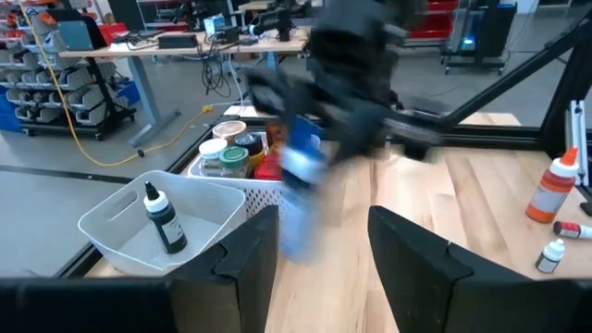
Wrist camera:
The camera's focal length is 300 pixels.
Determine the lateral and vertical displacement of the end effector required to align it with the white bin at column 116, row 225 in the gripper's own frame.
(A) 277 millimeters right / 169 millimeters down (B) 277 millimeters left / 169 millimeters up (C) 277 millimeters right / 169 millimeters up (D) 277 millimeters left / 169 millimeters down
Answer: D
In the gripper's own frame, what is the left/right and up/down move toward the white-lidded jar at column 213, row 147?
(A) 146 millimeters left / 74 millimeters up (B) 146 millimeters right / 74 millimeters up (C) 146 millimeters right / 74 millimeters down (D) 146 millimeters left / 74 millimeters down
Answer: D
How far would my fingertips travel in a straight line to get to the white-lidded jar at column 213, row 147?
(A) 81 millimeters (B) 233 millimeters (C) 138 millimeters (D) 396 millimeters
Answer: D
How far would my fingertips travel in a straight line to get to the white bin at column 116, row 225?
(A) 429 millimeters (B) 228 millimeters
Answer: A
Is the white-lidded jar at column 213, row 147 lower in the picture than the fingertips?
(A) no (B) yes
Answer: A
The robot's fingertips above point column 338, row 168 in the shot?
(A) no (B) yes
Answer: A
